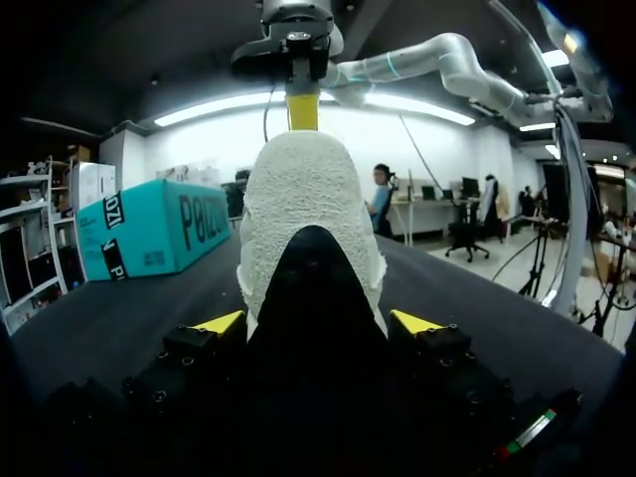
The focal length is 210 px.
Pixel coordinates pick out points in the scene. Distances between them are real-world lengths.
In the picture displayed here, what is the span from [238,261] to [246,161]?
3045 millimetres

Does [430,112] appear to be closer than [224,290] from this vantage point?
No

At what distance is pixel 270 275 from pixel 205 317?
0.122 metres

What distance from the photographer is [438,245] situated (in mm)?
3074

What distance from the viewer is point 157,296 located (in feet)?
0.655

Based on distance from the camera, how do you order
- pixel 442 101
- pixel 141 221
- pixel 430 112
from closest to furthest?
pixel 141 221
pixel 442 101
pixel 430 112

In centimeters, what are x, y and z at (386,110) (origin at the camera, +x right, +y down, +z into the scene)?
(121.7, -240.2, 309.4)

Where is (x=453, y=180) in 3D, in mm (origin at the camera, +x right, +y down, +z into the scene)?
(2755, -1298, 3501)

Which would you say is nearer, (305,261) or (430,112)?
(305,261)

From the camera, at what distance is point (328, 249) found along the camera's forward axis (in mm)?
78

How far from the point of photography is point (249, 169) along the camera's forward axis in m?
2.695

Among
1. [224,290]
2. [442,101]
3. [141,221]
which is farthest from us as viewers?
[442,101]

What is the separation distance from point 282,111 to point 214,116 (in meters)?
1.164

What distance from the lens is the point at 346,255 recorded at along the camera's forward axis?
0.083 meters

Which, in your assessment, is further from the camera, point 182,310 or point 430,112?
point 430,112

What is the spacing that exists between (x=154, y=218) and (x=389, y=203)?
2190mm

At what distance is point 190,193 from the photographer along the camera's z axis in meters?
0.357

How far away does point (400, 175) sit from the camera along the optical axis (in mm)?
3324

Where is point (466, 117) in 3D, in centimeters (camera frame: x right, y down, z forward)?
(298.5, -254.7, 286.3)

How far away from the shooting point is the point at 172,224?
0.283 metres

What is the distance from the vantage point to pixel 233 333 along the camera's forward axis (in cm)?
8.6

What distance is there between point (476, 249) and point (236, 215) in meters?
3.543

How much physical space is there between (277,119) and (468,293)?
11.358 ft
